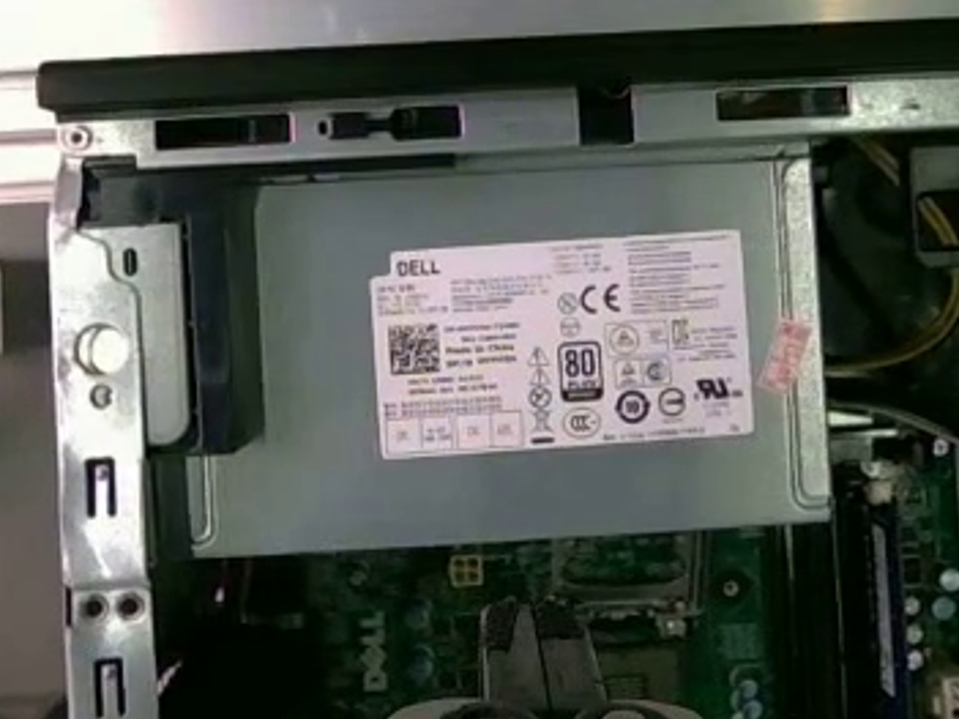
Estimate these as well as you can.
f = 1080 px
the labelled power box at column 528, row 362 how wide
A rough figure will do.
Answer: The labelled power box at column 528, row 362: about 0.07 metres.
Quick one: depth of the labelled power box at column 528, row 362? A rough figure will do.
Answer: 0.22 metres, roughly.
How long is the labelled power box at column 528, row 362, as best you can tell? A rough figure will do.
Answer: 0.11 metres or so.
